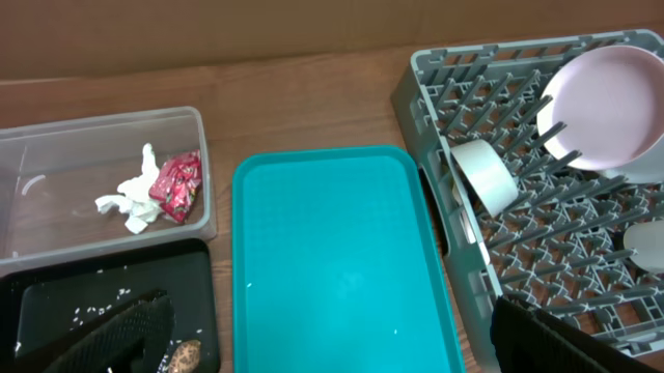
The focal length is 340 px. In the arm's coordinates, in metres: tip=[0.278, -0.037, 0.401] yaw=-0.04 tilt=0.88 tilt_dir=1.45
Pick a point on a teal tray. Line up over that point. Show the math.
Teal tray: pixel (342, 310)
Going straight down, the gripper lands at: (302, 332)
Gap right in the image ≈ 0.057 m
Gap up in the image ≈ 0.029 m
Image right, in the arm's axes = (cos(yaw), sin(yaw)) = (cos(-0.04), sin(-0.04)) = (0.999, -0.040)
Image up, in the arm's axes = (-sin(yaw), cos(yaw)) = (0.040, 0.999)
Move = gap right × image right + gap up × image up = 0.057 × (0.999, -0.040) + 0.029 × (0.040, 0.999) = (0.058, 0.027) m
Goal = tip + move = (0.278, -0.037) + (0.058, 0.027) = (0.336, -0.010) m
Length of the move = √(0.058² + 0.027²) = 0.064 m
Lined up before the move (within 0.02 m)? 0.064 ≥ 0.02, so no
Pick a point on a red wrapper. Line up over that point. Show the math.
Red wrapper: pixel (173, 190)
Going straight down, the gripper lands at: (302, 332)
Gap right in the image ≈ -0.189 m
Gap up in the image ≈ 0.179 m
Image right, in the arm's axes = (cos(yaw), sin(yaw)) = (cos(-0.04), sin(-0.04)) = (0.999, -0.040)
Image up, in the arm's axes = (-sin(yaw), cos(yaw)) = (0.040, 0.999)
Move = gap right × image right + gap up × image up = -0.189 × (0.999, -0.040) + 0.179 × (0.040, 0.999) = (-0.182, 0.186) m
Goal = tip + move = (0.278, -0.037) + (-0.182, 0.186) = (0.096, 0.149) m
Length of the move = √((-0.182)² + 0.186²) = 0.260 m
Lined up before the move (within 0.02 m)? 0.260 ≥ 0.02, so no
